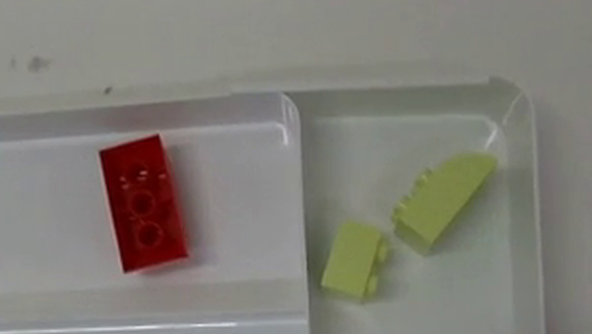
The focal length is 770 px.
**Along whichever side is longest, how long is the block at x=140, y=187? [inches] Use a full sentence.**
Measured along its longest side, the block at x=140, y=187 is about 2.4 in.

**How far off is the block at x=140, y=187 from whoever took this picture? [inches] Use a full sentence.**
From the lens, the block at x=140, y=187 is about 14.5 in away.

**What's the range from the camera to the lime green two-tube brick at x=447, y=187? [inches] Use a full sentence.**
The distance between the lens and the lime green two-tube brick at x=447, y=187 is 13.3 in.

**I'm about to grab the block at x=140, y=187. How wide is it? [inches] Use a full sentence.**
The width of the block at x=140, y=187 is 1.3 in.

